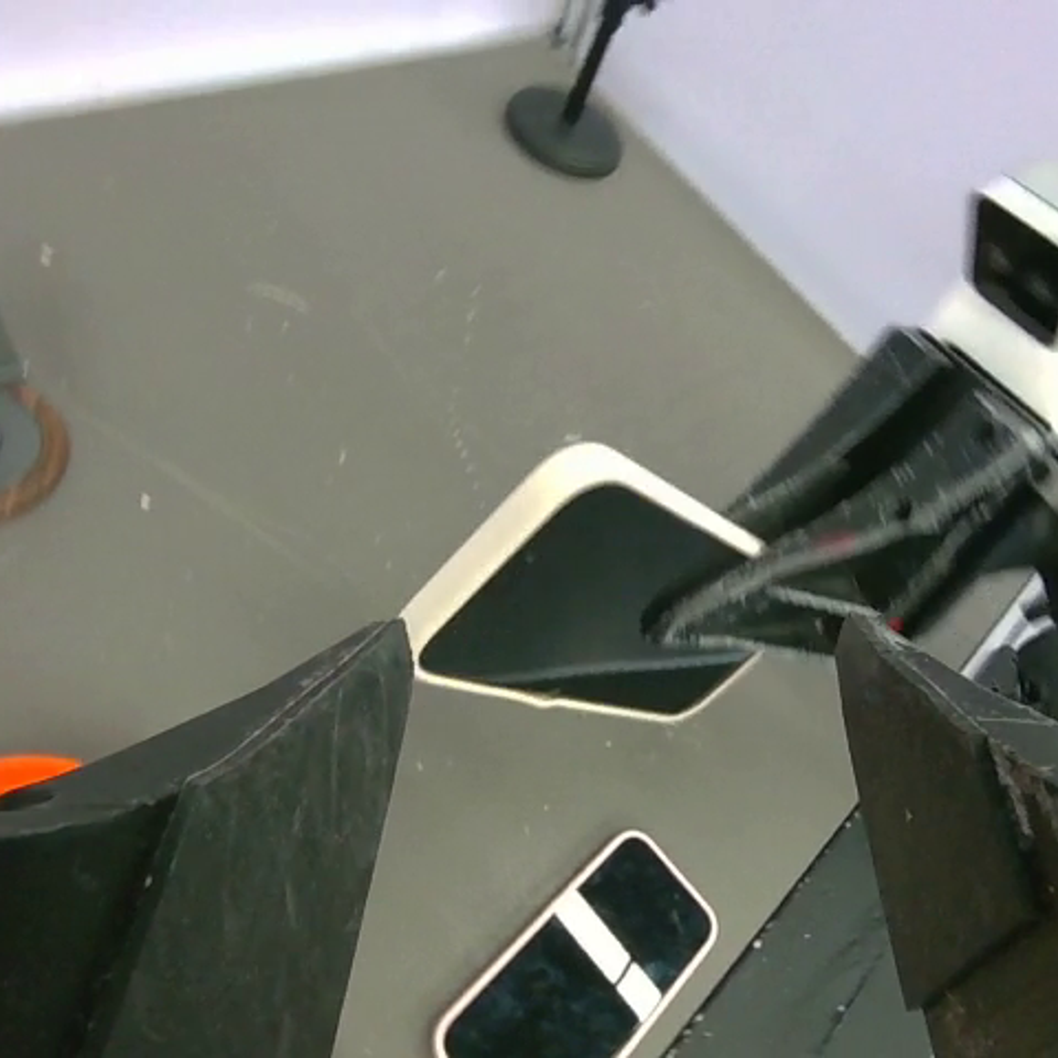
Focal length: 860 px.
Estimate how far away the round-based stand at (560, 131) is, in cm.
75.8
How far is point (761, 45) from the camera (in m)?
0.783
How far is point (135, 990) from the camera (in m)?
0.069
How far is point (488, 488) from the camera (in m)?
0.566
